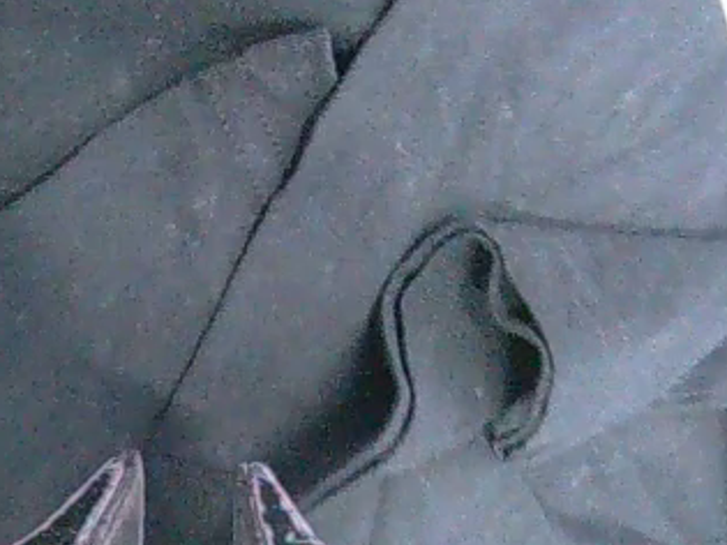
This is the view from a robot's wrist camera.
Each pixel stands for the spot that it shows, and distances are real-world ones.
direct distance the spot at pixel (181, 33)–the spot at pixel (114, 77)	13 millimeters.
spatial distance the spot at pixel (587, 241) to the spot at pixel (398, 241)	46 millimeters.
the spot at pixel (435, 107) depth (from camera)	169 millimeters.
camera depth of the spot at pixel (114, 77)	138 millimeters.
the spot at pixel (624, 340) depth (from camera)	197 millimeters.
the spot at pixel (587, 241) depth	197 millimeters.
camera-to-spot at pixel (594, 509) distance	249 millimeters.
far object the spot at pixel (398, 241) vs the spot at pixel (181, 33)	The spot at pixel (398, 241).
